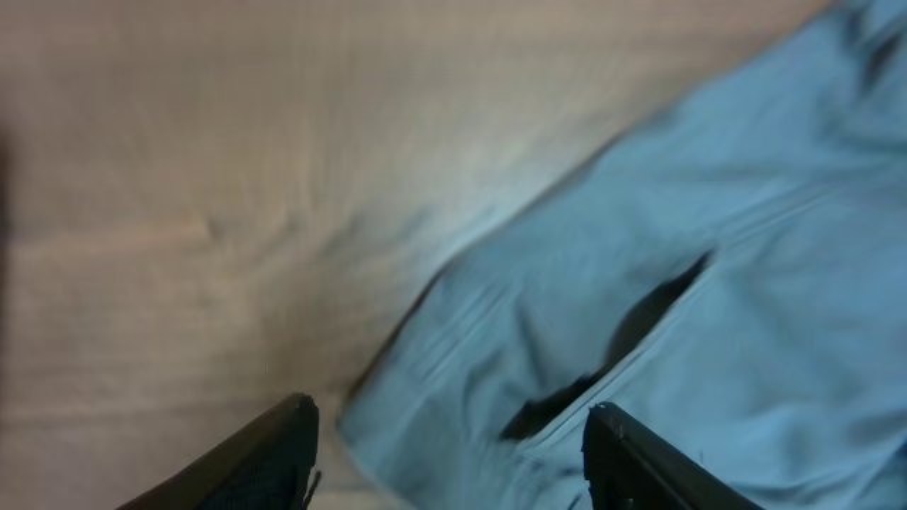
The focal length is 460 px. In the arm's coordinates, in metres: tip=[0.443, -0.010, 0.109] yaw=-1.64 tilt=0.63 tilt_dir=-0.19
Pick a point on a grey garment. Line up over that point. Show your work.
Grey garment: at (757, 177)
Where the gripper would land: (430, 373)
Offset right in the image ~ 0.170 m
Offset up in the image ~ 0.101 m
Image right, in the arm's axes = (cos(yaw), sin(yaw)) = (cos(-1.64), sin(-1.64)) = (-0.069, -0.998)
Image up, in the arm's axes = (-sin(yaw), cos(yaw)) = (0.998, -0.069)
Move = offset right * image right + offset up * image up = 0.170 * (-0.069, -0.998) + 0.101 * (0.998, -0.069) = (0.089, -0.177) m
New position = tip + move = (0.443, -0.010) + (0.089, -0.177) = (0.532, -0.187) m
Distance to move = sqrt(0.089**2 + (-0.177)**2) = 0.198 m
Already lined up (within 0.02 m)? 0.198 >= 0.02, so no
